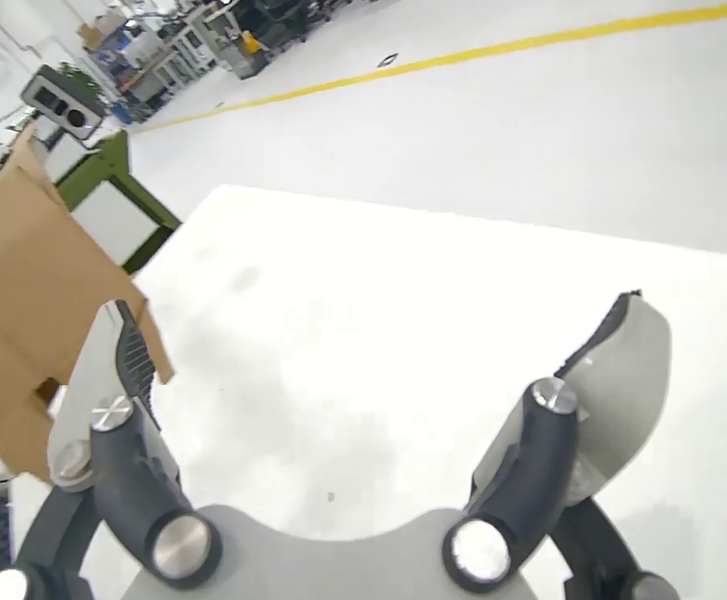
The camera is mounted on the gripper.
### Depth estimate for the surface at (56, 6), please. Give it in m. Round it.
Somewhere near 3.67 meters.

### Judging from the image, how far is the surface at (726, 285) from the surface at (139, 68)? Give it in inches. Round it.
It's about 215 inches.

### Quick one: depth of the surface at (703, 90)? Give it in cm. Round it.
It's about 105 centimeters away.

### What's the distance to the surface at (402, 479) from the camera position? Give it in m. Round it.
Estimated at 0.27 meters.

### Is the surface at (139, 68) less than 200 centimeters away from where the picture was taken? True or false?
False

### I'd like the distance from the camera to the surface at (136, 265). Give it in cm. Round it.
Somewhere near 120 centimeters.

